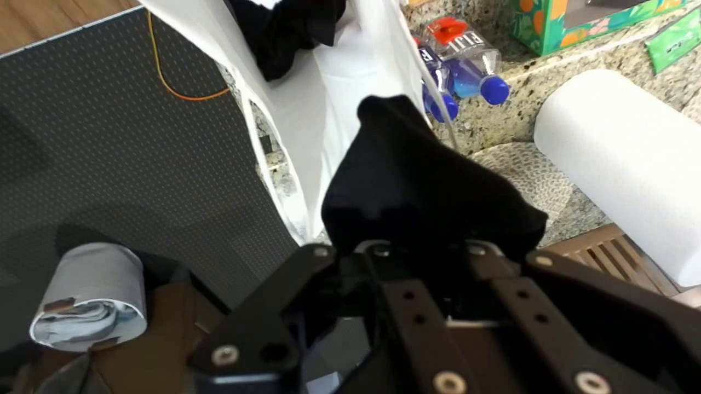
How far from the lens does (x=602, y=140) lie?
51.0 cm

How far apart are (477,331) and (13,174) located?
178.7 centimetres

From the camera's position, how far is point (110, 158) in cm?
145.1

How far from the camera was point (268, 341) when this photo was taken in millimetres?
89

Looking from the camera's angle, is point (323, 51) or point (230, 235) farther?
point (230, 235)

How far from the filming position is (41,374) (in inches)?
66.67

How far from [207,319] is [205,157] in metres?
0.837

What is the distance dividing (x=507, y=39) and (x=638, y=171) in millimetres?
278

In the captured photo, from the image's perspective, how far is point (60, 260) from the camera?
1.692 meters

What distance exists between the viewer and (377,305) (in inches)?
4.24

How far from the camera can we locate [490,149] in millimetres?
624

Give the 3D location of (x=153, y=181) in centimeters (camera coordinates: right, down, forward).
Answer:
(-77.2, -6.3, 155.5)

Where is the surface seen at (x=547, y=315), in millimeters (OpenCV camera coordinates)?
(44, 27, 90)

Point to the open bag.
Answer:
[361, 76]

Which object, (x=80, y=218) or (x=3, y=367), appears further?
(x=3, y=367)

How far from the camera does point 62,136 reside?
4.450 feet

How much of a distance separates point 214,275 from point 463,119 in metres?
1.729

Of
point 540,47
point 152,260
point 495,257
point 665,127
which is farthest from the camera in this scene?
point 152,260

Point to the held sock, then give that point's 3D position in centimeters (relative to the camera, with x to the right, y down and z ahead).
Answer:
(411, 180), at (2.0, -0.6, 14.1)
